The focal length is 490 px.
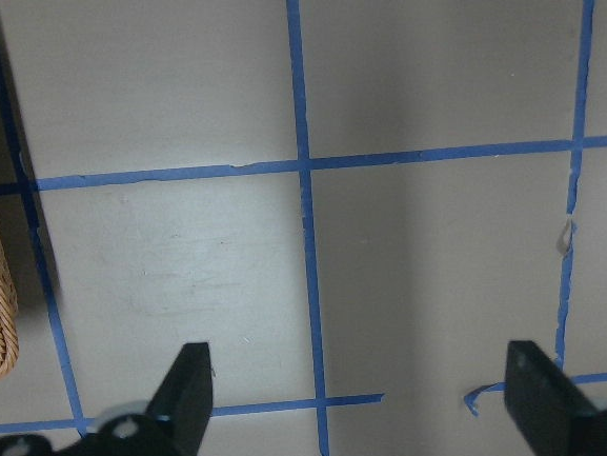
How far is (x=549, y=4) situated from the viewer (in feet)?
1.271

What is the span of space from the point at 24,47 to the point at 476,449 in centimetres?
55.3

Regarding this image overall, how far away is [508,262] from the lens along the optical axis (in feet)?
1.465

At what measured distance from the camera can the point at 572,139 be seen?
1.366 ft

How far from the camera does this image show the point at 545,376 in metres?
0.117

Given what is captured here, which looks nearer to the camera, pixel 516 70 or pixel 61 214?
pixel 516 70

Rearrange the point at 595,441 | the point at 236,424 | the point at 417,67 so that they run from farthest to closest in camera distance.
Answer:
1. the point at 236,424
2. the point at 417,67
3. the point at 595,441

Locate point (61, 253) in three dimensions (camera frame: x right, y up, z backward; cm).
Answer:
(-21.2, -2.2, -43.9)

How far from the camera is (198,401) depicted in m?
0.130

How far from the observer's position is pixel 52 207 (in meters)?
0.428

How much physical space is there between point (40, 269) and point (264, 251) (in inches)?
7.80

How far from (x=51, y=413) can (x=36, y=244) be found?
0.564ft

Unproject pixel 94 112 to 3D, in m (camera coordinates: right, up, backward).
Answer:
(-0.170, 0.094, -0.407)

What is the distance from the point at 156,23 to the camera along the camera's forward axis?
0.389m

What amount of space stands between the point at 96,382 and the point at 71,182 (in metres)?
0.193

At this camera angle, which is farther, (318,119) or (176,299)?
(176,299)

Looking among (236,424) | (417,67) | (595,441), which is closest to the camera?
(595,441)

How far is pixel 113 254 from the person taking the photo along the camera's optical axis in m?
0.440

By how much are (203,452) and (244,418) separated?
5.7cm

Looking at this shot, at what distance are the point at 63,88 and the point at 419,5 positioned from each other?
29.0cm

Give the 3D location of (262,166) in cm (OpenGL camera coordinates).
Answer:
(-3.5, 5.2, -42.0)

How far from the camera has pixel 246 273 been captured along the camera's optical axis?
1.465 feet
